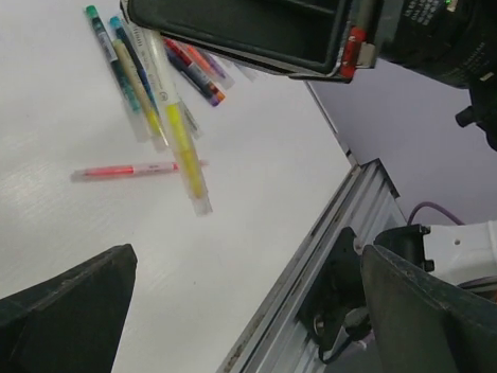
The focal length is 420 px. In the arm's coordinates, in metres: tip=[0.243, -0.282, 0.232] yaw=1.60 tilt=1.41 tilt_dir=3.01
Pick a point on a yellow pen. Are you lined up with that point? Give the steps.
Yellow pen: at (148, 41)
Spot straight below the gripper: (28, 327)
Gap right in the image ≈ -0.048 m (as if seen from straight overhead; perspective puts the point's pixel right of the landing spot)
Gap up in the image ≈ 0.069 m
Image right, in the arm's axes = (cos(yaw), sin(yaw)) = (cos(1.60), sin(1.60)) = (-0.029, 1.000)
Image up, in the arm's axes = (-sin(yaw), cos(yaw)) = (-1.000, -0.029)
Move = gap right · image right + gap up · image up = -0.048 · (-0.029, 1.000) + 0.069 · (-1.000, -0.029) = (-0.068, -0.050) m
Goal = tip + move = (0.243, -0.282) + (-0.068, -0.050) = (0.175, -0.332) m
Distance to move = √((-0.068)² + (-0.050)²) = 0.084 m
Lined up (within 0.02 m)? 0.084 ≥ 0.02, so no
